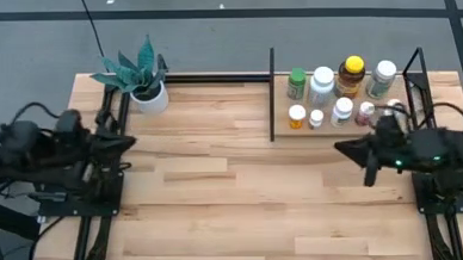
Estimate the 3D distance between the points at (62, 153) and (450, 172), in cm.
84.7
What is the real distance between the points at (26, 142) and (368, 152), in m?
0.643
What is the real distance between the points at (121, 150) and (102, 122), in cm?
10.1
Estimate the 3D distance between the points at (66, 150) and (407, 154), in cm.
65.7
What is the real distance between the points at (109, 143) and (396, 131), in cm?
54.9
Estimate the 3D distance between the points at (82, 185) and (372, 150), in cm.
56.3
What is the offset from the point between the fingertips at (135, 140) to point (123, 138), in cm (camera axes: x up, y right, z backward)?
0.2, -2.4, -0.1
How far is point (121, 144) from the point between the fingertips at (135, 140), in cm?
2.7
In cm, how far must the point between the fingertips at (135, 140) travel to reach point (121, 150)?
3.5
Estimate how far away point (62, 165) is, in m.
0.741
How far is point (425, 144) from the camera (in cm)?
67.8
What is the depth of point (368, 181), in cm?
73.3
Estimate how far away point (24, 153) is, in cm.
68.8
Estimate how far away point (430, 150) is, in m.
0.672
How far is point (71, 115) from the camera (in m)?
0.706
